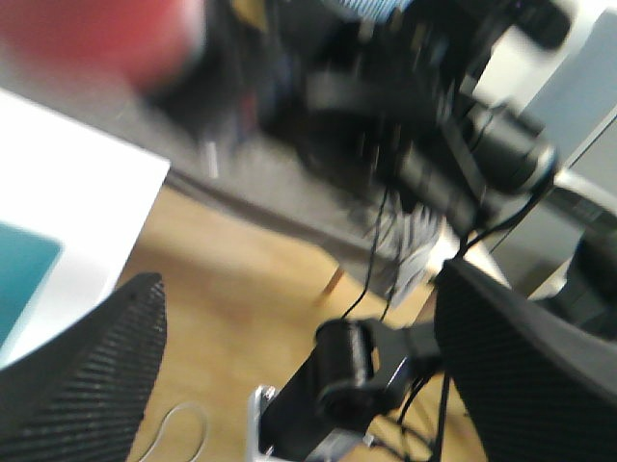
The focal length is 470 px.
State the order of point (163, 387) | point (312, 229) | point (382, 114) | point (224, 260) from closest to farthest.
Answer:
point (382, 114), point (312, 229), point (163, 387), point (224, 260)

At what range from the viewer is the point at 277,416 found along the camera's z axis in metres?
0.514

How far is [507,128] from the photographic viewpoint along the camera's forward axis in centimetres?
20.5

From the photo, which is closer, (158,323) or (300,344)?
(158,323)

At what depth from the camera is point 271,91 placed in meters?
0.216

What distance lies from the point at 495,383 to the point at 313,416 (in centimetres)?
42.0

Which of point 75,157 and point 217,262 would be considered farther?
point 217,262

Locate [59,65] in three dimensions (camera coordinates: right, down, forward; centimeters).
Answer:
(-7.9, -4.6, 15.1)

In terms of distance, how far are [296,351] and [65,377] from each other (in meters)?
1.792

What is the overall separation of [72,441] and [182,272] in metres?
1.808

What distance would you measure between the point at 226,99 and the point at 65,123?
0.733 m

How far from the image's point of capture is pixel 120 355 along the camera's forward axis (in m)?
0.087

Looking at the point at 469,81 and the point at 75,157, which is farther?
the point at 75,157

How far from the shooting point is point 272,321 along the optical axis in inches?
72.62

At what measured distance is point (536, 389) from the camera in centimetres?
8.2

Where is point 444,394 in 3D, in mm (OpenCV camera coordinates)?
(131, 178, 458)

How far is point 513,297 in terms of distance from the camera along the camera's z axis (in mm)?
98

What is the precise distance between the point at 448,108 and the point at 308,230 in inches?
33.87

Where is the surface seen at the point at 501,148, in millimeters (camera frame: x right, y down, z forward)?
(82, -26, 203)

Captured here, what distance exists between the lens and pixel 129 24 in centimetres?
15.0

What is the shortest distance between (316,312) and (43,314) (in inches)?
60.72

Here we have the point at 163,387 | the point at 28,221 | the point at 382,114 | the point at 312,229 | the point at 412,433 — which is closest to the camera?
the point at 382,114

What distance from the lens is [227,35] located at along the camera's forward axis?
200 mm
